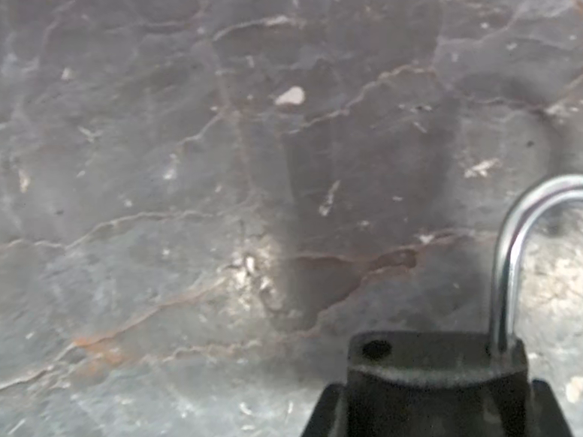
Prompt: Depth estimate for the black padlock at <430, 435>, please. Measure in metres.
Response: It's about 0.086 m away.

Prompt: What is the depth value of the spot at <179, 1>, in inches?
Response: 3.8 in or so.

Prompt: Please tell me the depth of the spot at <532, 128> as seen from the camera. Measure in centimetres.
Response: It's 9.3 cm away.

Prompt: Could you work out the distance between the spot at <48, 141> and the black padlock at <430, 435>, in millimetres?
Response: That's roughly 88 mm.

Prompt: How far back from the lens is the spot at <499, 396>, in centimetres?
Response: About 8.3 cm from the camera.

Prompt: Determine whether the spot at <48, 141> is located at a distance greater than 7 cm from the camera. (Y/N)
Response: Y

